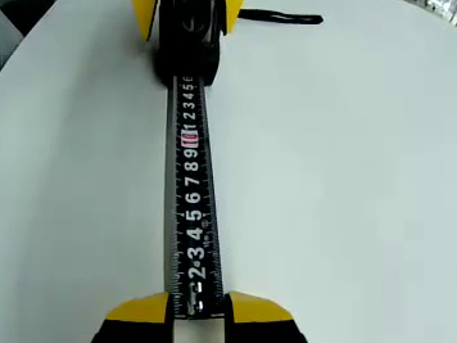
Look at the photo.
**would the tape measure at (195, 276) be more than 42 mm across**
no

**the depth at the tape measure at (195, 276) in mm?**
around 117 mm

